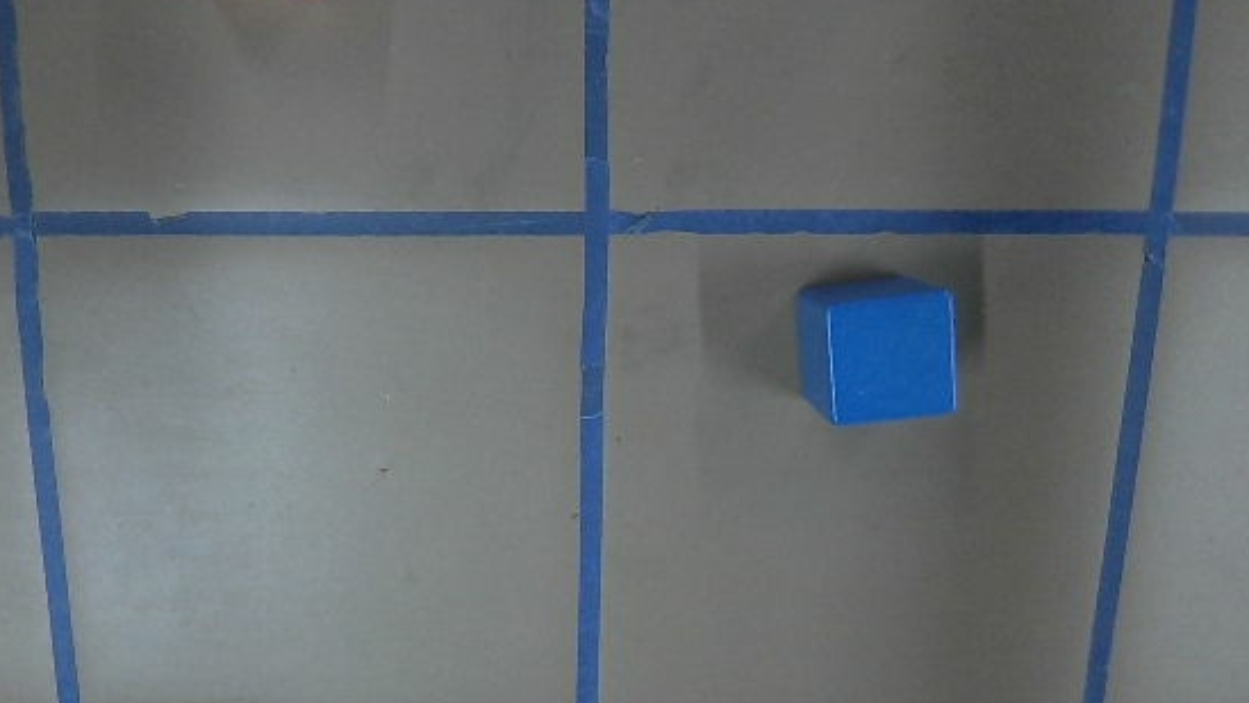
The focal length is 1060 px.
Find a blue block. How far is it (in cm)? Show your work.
Pixel: (877, 340)
Opposite edges: (799, 357), (953, 343)
Apparent size = √((953 - 799)² + (357 - 343)²) = 155 px
Real size ≈ 6.2 cm
Distance = focal length × real size / apparent size = 1060 × 6.2 / 155 = 42.4 cm
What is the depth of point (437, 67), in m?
0.438
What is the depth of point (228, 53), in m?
0.438
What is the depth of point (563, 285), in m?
0.457
